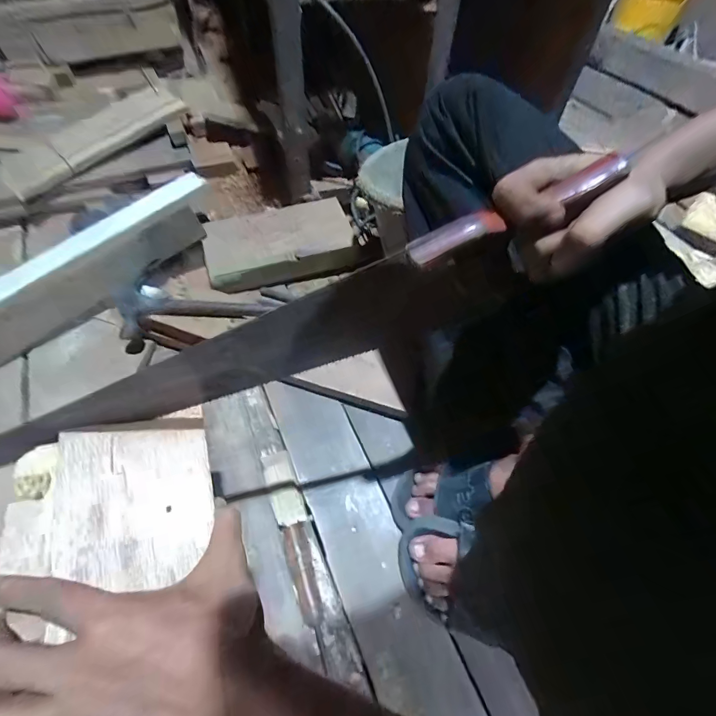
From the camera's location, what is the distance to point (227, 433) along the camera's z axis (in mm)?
527

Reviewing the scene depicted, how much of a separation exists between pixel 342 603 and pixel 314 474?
15.8 centimetres

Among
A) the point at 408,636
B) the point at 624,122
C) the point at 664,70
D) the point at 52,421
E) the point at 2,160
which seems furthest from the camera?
the point at 664,70

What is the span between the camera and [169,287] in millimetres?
649

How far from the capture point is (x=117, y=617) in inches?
8.08

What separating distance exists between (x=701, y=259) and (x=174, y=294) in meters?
0.936

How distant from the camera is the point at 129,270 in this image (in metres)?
0.638

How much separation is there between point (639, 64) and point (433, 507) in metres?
1.966

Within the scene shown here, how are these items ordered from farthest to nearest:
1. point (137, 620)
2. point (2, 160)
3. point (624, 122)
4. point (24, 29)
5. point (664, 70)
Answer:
point (664, 70)
point (624, 122)
point (24, 29)
point (2, 160)
point (137, 620)

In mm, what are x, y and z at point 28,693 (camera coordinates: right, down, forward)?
(-171, 174, 188)

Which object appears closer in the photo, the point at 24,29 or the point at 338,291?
the point at 338,291

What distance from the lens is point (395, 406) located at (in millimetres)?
547

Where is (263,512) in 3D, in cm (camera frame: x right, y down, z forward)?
(-12.1, 19.9, 46.7)

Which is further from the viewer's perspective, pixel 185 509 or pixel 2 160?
pixel 2 160

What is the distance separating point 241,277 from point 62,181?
0.443 m

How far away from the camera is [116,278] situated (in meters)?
0.633

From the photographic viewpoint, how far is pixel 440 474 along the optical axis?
50.1cm

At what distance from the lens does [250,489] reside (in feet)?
1.584

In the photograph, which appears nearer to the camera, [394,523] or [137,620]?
[137,620]

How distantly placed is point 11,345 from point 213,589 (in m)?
0.596

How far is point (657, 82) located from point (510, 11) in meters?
1.358

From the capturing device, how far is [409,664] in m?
0.417

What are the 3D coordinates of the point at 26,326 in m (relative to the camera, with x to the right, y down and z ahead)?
(-0.532, -0.050, 0.583)
